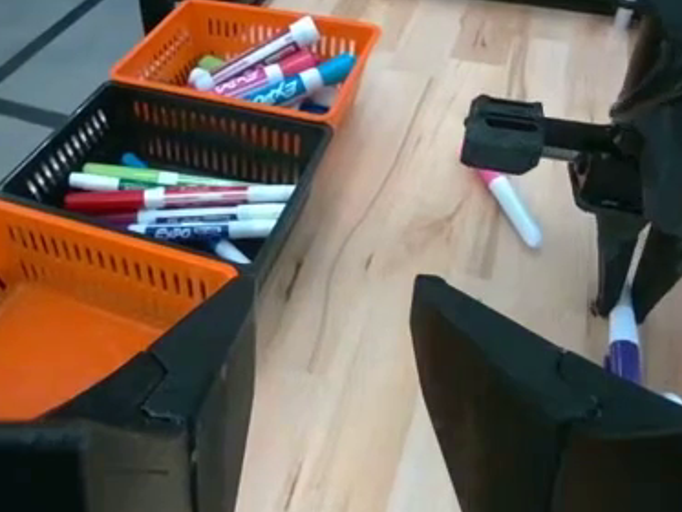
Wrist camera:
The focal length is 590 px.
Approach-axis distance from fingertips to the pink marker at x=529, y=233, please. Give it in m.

0.212

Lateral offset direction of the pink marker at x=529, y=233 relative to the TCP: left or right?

right

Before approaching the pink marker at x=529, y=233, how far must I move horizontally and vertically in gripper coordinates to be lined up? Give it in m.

right 0.128; down 0.075

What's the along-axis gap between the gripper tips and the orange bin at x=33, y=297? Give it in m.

0.190

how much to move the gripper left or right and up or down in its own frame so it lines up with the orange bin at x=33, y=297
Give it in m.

left 0.148; down 0.104

